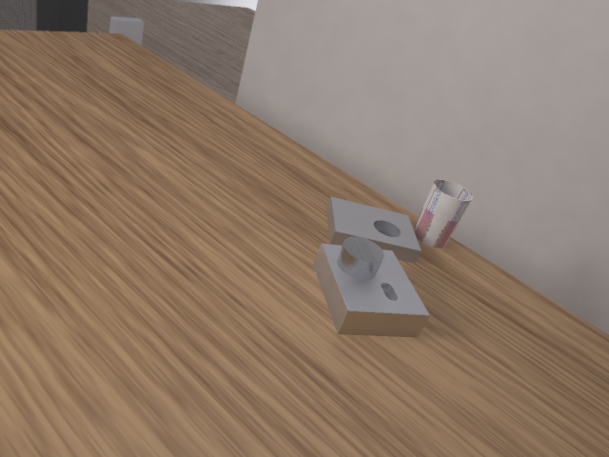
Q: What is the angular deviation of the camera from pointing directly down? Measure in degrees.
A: 59 deg
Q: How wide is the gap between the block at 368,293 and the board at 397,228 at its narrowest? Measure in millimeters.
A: 25 mm
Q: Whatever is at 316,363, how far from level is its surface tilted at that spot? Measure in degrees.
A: 0 deg
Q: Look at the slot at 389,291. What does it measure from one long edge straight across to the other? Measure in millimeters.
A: 10 mm
